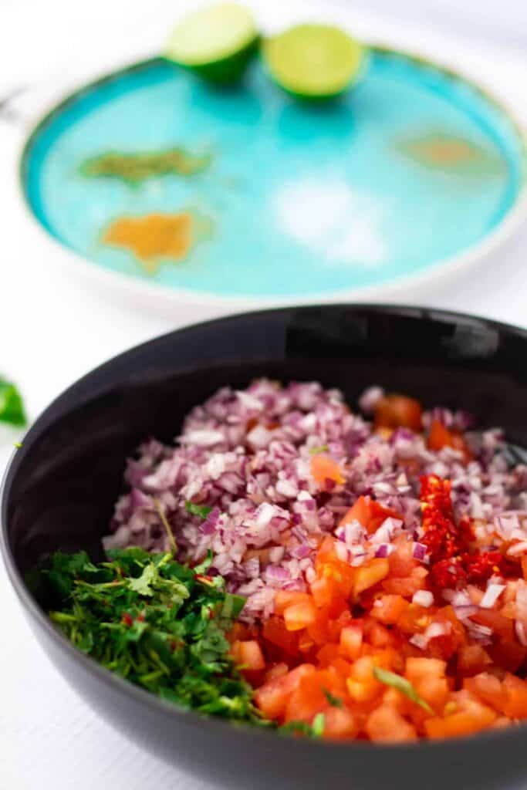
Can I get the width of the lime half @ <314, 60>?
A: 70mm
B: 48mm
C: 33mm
B: 48mm
